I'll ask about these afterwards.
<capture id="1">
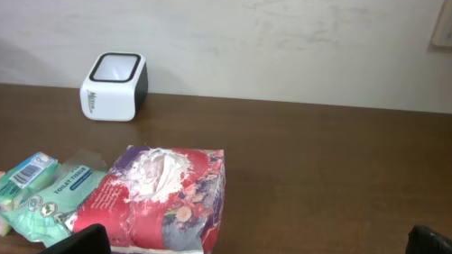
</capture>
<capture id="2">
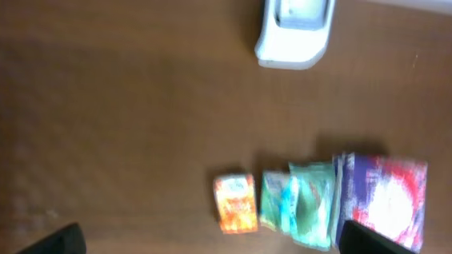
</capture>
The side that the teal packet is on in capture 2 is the right.
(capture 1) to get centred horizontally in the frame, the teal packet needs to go right.
